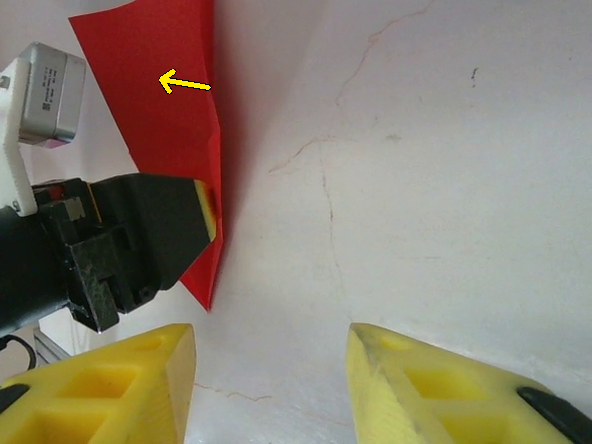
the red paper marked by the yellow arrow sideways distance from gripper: left: 6.7 cm
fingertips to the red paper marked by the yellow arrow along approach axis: 18.1 cm
